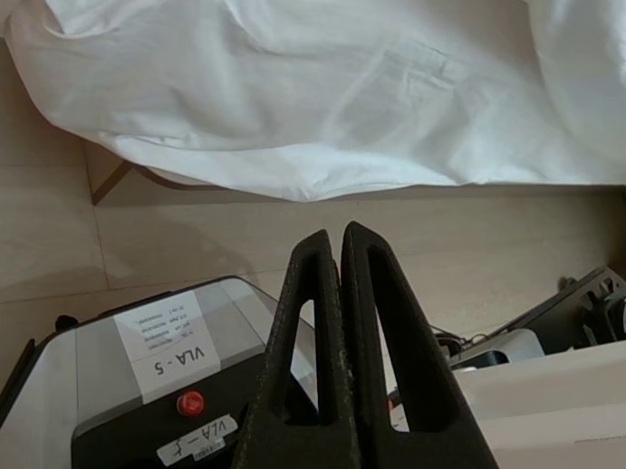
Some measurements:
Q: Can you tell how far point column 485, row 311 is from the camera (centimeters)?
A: 146.1 centimeters
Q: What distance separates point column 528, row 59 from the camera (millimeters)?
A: 638 millimeters
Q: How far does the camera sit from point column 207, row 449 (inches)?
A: 24.4 inches
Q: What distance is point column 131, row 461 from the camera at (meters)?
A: 0.569 meters
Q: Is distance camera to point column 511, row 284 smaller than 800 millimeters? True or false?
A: false
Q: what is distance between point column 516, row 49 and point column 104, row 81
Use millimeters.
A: 407 millimeters
